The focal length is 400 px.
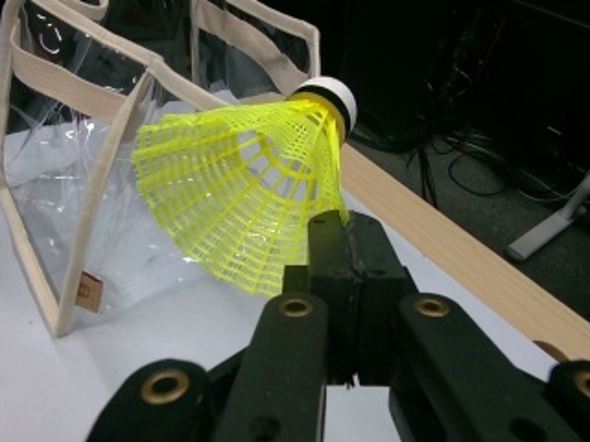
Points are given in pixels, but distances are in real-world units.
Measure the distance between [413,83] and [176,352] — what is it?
1455 millimetres

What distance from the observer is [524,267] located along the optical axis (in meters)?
1.27

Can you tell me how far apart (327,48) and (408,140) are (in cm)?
50.8

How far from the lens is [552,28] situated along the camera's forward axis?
2.716ft

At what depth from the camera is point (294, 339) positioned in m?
0.06

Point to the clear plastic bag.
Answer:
(91, 139)

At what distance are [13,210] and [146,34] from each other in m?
0.22

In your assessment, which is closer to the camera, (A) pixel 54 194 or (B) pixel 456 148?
(A) pixel 54 194

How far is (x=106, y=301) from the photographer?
336 millimetres

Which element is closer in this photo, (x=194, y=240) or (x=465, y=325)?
(x=465, y=325)

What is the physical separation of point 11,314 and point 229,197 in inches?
10.03

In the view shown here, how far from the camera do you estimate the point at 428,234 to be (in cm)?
46.3

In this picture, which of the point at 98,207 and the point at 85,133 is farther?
the point at 85,133

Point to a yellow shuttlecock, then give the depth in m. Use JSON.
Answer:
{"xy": [249, 185], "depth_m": 0.176}

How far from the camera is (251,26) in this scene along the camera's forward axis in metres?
0.35

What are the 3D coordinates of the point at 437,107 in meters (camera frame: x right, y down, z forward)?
(0.614, -0.486, 1.694)

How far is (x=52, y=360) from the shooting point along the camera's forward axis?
295mm

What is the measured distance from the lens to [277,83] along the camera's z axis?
13.17 inches

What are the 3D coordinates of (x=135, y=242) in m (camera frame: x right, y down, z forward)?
(-0.150, 0.020, 0.383)
